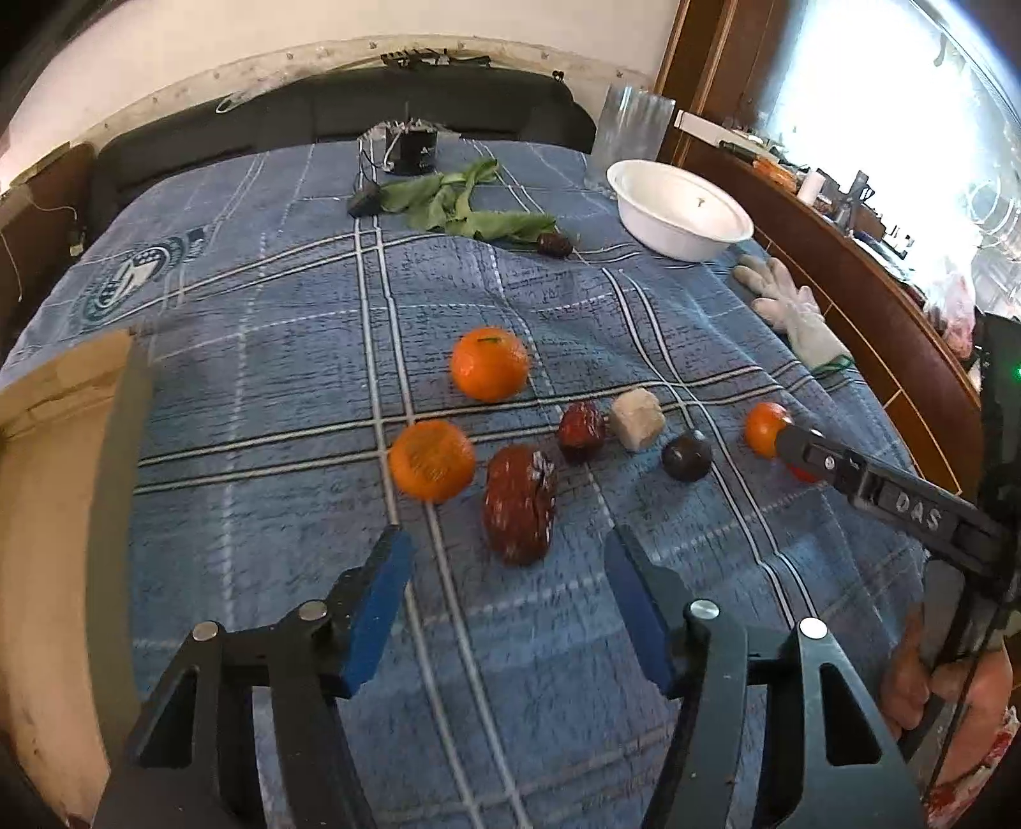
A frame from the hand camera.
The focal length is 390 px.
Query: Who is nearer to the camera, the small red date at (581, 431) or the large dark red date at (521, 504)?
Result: The large dark red date
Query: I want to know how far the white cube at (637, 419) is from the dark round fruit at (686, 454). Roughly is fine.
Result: 30 millimeters
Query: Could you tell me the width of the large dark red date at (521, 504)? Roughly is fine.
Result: 25 millimeters
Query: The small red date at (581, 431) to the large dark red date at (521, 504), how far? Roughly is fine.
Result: 49 millimeters
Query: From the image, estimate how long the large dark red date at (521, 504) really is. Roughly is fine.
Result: 44 millimeters
